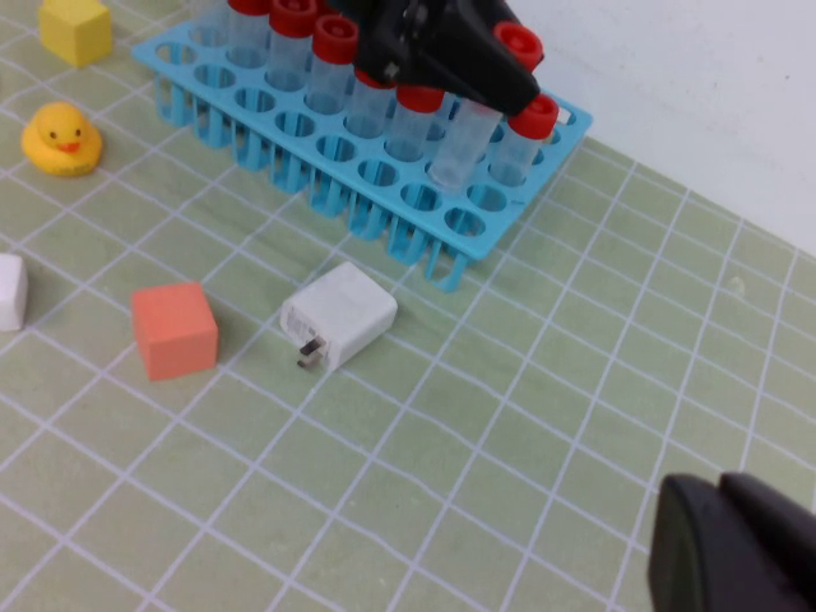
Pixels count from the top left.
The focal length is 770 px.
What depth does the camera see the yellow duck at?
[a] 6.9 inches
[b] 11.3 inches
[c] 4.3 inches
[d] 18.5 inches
[d]
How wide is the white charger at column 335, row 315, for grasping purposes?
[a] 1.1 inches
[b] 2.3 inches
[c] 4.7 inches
[b]
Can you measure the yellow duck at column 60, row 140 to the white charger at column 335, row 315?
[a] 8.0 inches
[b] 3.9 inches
[a]
